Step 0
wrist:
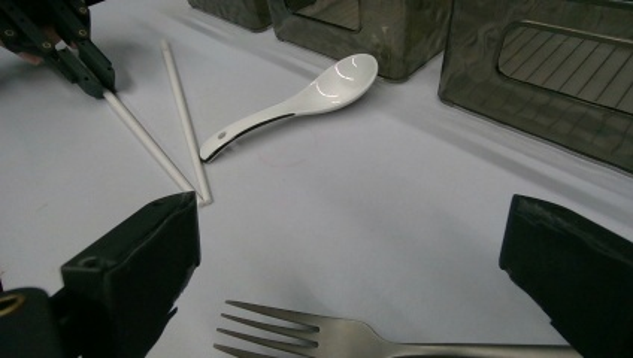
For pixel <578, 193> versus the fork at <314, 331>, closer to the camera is the fork at <314, 331>.
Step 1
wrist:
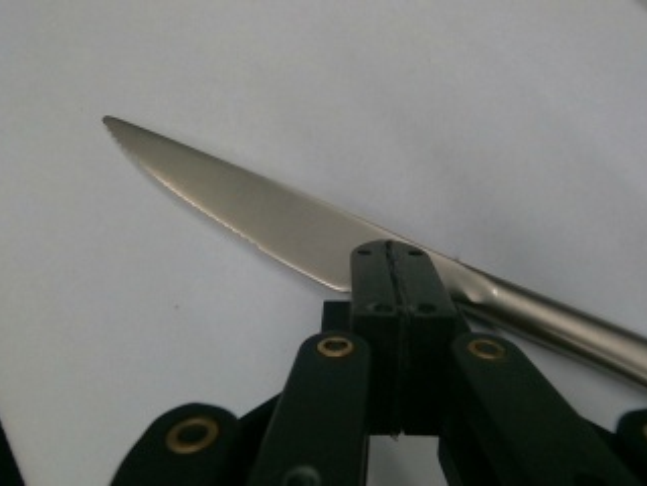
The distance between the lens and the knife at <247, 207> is 12.5 cm.
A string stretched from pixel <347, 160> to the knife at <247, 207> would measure 3.3 cm.
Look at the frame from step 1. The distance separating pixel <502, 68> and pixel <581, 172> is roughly 4.3 cm.
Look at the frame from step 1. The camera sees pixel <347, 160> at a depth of 13.4 cm.
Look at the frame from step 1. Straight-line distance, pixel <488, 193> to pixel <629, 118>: 5.1 cm.
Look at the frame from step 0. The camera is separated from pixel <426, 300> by 13.8 cm.
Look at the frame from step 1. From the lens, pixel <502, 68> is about 13.9 cm away.
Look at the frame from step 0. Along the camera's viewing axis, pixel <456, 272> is 14.4 cm out.
